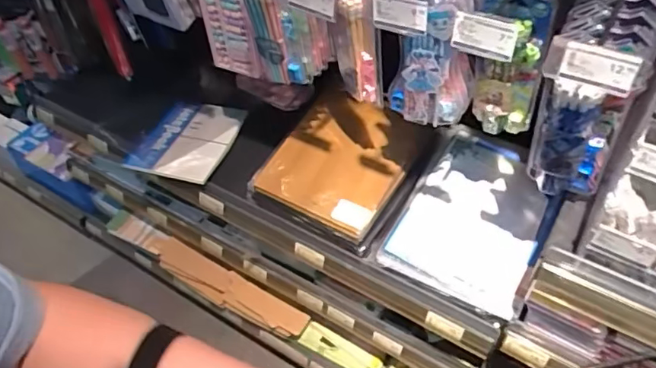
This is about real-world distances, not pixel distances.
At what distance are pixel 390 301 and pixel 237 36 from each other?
55.6 cm

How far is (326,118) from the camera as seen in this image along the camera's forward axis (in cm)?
109.8

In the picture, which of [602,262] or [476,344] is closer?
[602,262]

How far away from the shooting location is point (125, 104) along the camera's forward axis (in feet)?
4.945

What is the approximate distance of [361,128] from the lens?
1083mm

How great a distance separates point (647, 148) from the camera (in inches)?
22.87

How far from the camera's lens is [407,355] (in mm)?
1140

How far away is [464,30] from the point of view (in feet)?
1.871

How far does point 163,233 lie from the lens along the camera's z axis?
4.993ft

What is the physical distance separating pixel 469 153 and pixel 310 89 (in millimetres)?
425

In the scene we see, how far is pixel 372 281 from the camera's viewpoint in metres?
1.006

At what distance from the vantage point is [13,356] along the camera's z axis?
1.188ft

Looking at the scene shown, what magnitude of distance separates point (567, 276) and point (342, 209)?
1.331 feet

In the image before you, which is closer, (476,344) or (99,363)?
(99,363)

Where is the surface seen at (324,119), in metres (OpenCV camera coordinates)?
(-0.007, -0.130, 1.099)

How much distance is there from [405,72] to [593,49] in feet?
0.979

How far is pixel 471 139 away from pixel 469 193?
13.9cm

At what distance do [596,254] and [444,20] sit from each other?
342 millimetres

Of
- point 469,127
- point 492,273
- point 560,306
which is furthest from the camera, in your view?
point 469,127

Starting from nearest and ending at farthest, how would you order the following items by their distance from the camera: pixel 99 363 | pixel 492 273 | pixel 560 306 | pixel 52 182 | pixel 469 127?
pixel 99 363
pixel 560 306
pixel 492 273
pixel 469 127
pixel 52 182

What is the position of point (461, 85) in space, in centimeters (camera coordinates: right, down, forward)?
(19.8, -14.6, 80.4)

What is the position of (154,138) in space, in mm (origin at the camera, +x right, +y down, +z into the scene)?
(-397, -105, 1237)

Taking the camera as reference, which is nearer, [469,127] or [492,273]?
[492,273]
